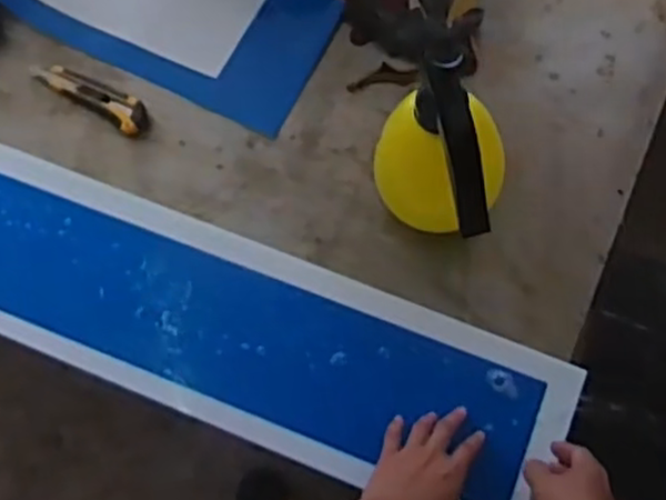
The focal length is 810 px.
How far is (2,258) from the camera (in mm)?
947

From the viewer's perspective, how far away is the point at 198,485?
1560 millimetres

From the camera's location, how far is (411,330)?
34.75 inches

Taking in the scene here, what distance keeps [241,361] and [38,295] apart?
9.62 inches

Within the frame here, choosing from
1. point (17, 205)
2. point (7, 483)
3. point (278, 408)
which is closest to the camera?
point (278, 408)

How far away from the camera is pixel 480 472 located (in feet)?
2.73

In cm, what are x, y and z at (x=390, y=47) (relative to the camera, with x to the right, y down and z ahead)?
(7.0, -24.6, 97.3)

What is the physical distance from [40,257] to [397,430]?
0.45 metres

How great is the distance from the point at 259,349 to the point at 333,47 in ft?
1.24

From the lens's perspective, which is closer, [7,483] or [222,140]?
[222,140]

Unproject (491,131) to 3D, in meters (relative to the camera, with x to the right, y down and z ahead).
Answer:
(0.164, -0.122, 0.824)

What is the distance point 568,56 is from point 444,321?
1.191ft

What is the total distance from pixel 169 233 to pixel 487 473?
0.44m

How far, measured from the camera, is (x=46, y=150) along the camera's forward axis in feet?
3.27

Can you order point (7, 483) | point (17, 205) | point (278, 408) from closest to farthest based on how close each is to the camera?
1. point (278, 408)
2. point (17, 205)
3. point (7, 483)

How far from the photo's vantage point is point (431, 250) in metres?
0.90

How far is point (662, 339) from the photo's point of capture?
3.337ft

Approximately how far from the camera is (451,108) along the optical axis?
26.75 inches

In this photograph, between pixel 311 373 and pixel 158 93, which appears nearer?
pixel 311 373

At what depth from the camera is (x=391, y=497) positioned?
697 millimetres

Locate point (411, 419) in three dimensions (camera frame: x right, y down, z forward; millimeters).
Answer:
(84, 179, 859)

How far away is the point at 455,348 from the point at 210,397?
0.874ft

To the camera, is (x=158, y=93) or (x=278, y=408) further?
(x=158, y=93)
